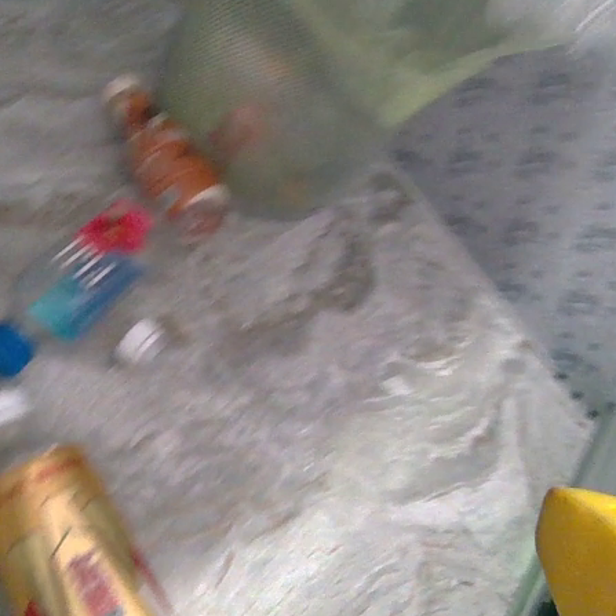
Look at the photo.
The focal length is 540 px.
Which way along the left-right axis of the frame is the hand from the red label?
Right.
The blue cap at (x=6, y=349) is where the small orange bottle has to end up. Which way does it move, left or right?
Left.
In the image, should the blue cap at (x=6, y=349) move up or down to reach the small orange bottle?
Up.
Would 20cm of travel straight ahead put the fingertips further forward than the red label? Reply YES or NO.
YES.
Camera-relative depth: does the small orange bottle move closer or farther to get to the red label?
Closer.
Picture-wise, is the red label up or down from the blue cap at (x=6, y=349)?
Down.
